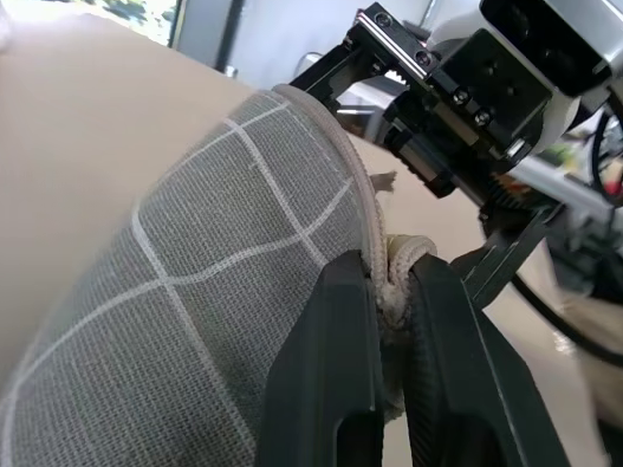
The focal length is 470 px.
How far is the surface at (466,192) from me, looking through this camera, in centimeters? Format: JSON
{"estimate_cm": 17.0}
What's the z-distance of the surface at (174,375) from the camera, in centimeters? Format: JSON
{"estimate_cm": 9.0}
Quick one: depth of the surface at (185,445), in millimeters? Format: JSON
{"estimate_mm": 84}
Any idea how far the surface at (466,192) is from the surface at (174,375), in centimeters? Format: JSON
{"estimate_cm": 12.3}
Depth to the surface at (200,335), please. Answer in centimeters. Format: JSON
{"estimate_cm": 9.6}
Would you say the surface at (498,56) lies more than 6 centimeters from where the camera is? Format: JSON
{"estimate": true}
